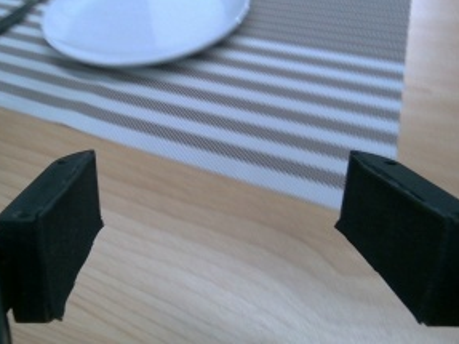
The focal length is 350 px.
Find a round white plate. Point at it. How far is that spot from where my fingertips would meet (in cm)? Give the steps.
Where the fingertips would meet: pixel (217, 172), depth ≈ 11.2 cm
Round white plate: pixel (144, 12), depth ≈ 35.2 cm
Forward = object depth − fingertip depth = 35.2 − 11.2 = 24.0 cm
Right of the fingertips ≈ -5.4 cm
Down from the fingertips ≈ -14.8 cm
Straight-line distance = √(forward² + right² + down²) = √(24.0² + (-5.4)² + (-14.8)²) = 28.7 cm
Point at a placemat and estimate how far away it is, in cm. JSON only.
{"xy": [256, 109], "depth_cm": 25.5}
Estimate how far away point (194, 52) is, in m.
0.281
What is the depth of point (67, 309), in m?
0.177
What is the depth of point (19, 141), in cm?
25.7
